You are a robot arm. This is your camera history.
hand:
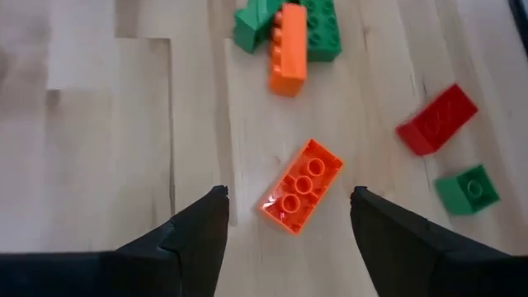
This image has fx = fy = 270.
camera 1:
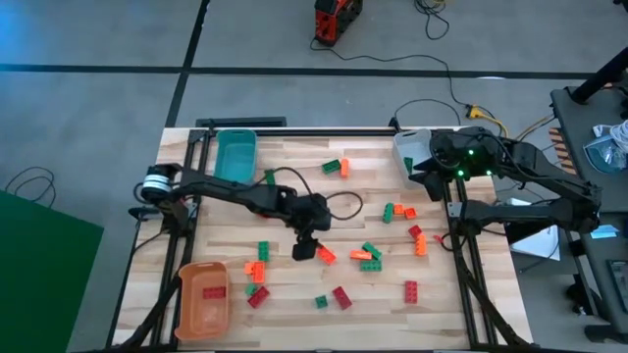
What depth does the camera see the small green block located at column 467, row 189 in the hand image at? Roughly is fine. 21 centimetres
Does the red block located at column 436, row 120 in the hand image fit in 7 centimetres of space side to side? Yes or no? yes
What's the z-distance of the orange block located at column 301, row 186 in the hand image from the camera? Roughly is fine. 19 centimetres
